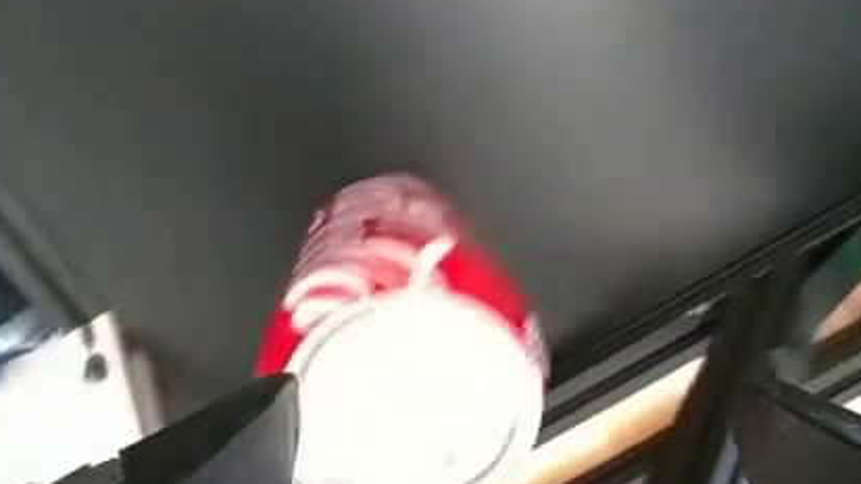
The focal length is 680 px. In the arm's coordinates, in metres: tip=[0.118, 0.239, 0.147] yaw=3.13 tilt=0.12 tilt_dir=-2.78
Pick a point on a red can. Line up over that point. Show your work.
Red can: pixel (403, 334)
Going straight down, the gripper lands at: (497, 353)
Offset right in the image ≈ -0.018 m
Offset up in the image ≈ 0.005 m
Image right, in the arm's axes = (cos(yaw), sin(yaw)) = (cos(3.13), sin(3.13)) = (-1.000, 0.012)
Image up, in the arm's axes = (-sin(yaw), cos(yaw)) = (-0.012, -1.000)
Move = offset right · image right + offset up · image up = -0.018 · (-1.000, 0.012) + 0.005 · (-0.012, -1.000) = (0.018, -0.005) m
New position = tip + move = (0.118, 0.239) + (0.018, -0.005) = (0.136, 0.234) m
Length of the move = √(0.018² + (-0.005)²) = 0.019 m
Lined up before moving (within 0.02 m)? 0.019 < 0.02, so yes
